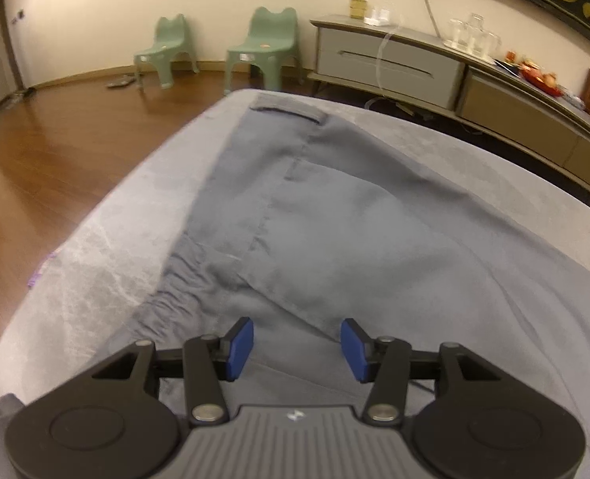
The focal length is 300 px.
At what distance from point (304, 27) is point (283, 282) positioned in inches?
66.17

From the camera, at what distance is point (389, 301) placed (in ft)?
0.639

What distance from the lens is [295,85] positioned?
4.873ft

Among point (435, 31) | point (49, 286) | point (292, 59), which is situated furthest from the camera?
point (292, 59)

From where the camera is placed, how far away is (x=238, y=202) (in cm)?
25.3

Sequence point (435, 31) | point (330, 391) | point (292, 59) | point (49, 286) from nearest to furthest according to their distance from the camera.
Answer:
point (330, 391), point (49, 286), point (435, 31), point (292, 59)

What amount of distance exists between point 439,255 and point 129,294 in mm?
234

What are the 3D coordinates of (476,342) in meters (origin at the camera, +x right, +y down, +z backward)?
(0.126, 0.069, -0.170)

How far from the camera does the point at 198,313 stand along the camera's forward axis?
187 mm

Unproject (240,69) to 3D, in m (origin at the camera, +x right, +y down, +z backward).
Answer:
(-0.335, -1.060, -1.616)

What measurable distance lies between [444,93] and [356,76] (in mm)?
394

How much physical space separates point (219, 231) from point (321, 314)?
4.11 inches

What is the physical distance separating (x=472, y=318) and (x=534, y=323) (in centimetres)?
6.9

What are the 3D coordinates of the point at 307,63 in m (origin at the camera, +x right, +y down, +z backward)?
(0.070, -1.011, -1.496)

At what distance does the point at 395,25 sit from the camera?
1.144 metres

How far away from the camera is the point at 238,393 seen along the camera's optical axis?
0.508 feet

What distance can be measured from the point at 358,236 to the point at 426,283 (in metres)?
0.062

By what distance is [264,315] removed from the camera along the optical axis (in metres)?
0.186

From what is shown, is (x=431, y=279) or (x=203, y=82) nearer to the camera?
(x=431, y=279)

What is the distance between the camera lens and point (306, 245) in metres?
0.220

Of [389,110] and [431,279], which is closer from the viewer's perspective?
[431,279]

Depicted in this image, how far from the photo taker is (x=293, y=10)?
4.036ft
